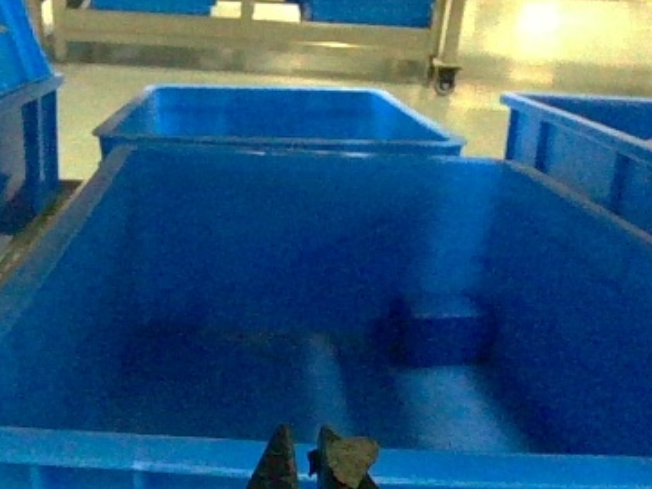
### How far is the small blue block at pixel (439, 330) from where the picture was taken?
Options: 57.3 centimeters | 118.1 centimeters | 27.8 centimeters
57.3 centimeters

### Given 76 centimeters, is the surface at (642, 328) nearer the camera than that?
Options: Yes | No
Yes

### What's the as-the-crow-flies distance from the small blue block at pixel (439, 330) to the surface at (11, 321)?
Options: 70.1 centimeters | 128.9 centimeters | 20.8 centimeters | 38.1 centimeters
38.1 centimeters

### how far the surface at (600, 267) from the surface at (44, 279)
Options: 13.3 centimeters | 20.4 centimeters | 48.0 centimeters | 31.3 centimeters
31.3 centimeters

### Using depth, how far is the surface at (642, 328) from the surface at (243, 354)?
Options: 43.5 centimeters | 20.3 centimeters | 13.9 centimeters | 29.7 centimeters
29.7 centimeters

